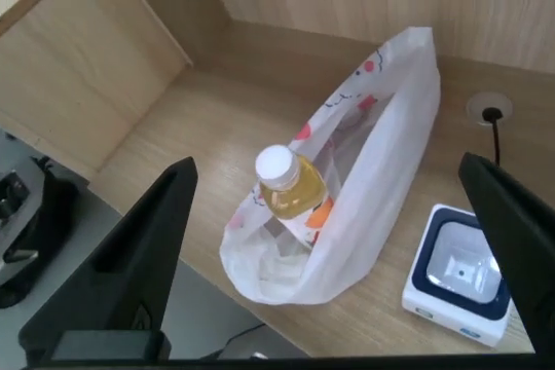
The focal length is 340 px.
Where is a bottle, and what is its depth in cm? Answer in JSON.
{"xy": [293, 186], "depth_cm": 30.4}
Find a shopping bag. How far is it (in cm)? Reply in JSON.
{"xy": [389, 116], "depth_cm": 37.2}
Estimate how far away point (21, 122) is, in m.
0.531
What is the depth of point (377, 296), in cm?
38.3
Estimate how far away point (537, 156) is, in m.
0.404
